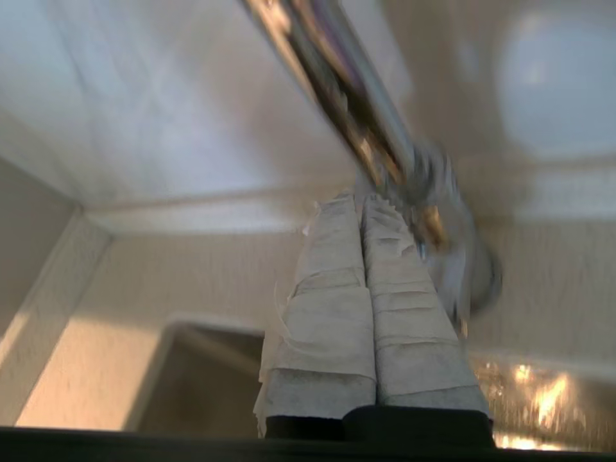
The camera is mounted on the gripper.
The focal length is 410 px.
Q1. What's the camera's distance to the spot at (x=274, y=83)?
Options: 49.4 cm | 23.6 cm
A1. 23.6 cm

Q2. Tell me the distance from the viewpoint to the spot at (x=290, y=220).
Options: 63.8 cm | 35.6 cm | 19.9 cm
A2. 35.6 cm

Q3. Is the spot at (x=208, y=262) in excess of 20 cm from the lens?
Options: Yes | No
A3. Yes

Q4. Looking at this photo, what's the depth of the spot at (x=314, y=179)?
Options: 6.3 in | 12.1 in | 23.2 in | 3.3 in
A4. 12.1 in

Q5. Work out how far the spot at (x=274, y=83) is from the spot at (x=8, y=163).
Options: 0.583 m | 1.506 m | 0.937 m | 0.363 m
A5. 0.363 m

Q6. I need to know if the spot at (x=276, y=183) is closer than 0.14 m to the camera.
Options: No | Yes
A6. No

